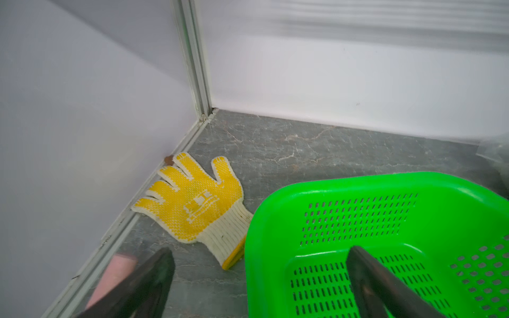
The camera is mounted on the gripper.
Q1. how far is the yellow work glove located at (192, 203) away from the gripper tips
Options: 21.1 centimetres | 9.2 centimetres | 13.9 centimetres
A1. 21.1 centimetres

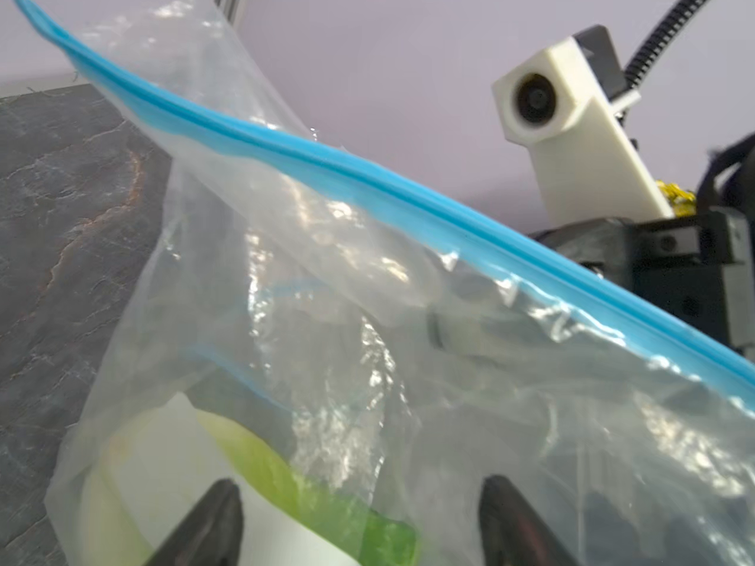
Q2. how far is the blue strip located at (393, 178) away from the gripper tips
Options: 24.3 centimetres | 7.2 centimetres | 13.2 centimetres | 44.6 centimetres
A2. 7.2 centimetres

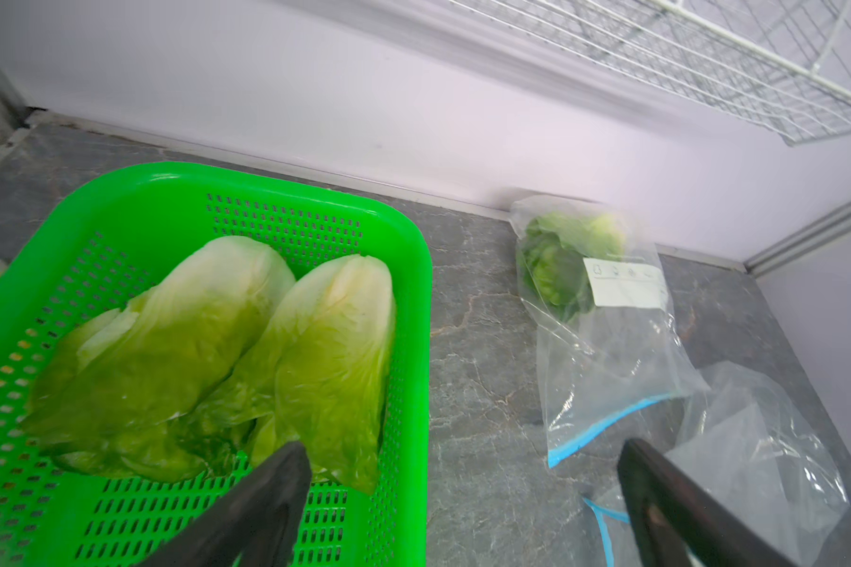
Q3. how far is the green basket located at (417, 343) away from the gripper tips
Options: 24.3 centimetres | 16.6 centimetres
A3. 16.6 centimetres

